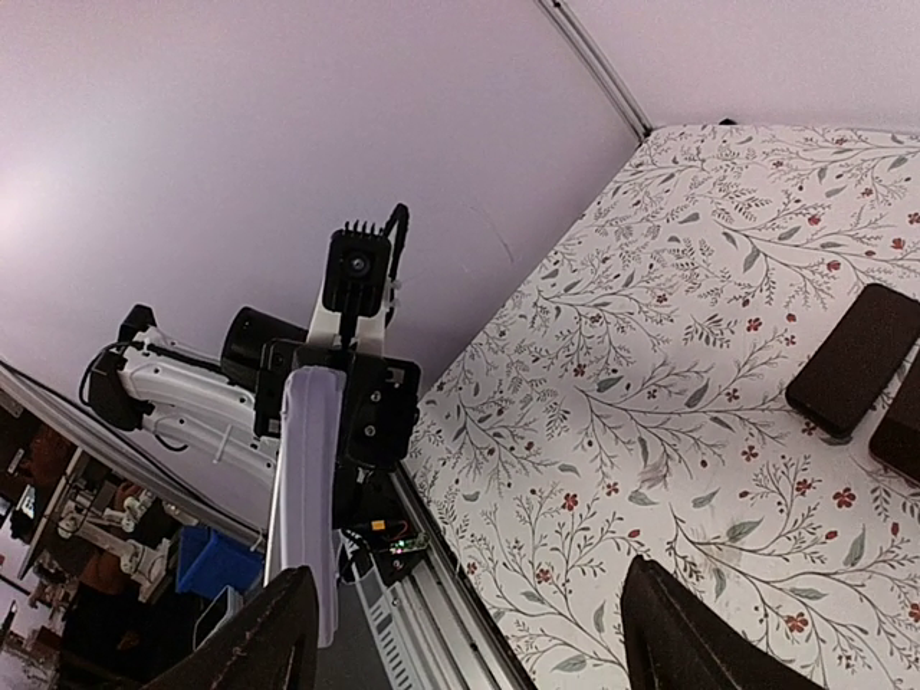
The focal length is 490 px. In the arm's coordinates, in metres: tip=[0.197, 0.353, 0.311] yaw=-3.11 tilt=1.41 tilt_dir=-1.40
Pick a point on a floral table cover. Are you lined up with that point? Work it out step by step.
Floral table cover: at (611, 424)
Where the gripper would land if lowered straight down: (757, 685)
Offset right in the image ≈ -0.053 m
Offset up in the image ≈ 0.283 m
Image right, in the arm's axes = (cos(yaw), sin(yaw)) = (cos(-3.11), sin(-3.11)) = (-1.000, -0.032)
Image up, in the arm's axes = (-sin(yaw), cos(yaw)) = (0.032, -1.000)
Move = offset right * image right + offset up * image up = -0.053 * (-1.000, -0.032) + 0.283 * (0.032, -1.000) = (0.062, -0.281) m
Target = tip + move = (0.197, 0.353) + (0.062, -0.281) = (0.259, 0.072) m
Distance to move = sqrt(0.062^2 + (-0.281)^2) = 0.288 m
Lined up (within 0.02 m)? 0.288 >= 0.02, so no
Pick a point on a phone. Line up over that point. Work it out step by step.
Phone: at (835, 388)
Where the gripper would land if lowered straight down: (757, 685)
Offset right in the image ≈ 0.146 m
Offset up in the image ≈ 0.179 m
Image right, in the arm's axes = (cos(yaw), sin(yaw)) = (cos(-3.11), sin(-3.11)) = (-1.000, -0.032)
Image up, in the arm's axes = (-sin(yaw), cos(yaw)) = (0.032, -1.000)
Move = offset right * image right + offset up * image up = 0.146 * (-1.000, -0.032) + 0.179 * (0.032, -1.000) = (-0.140, -0.184) m
Target = tip + move = (0.197, 0.353) + (-0.140, -0.184) = (0.057, 0.169) m
Distance to move = sqrt((-0.140)^2 + (-0.184)^2) = 0.231 m
Lined up to begin with (within 0.02 m)? 0.231 >= 0.02, so no
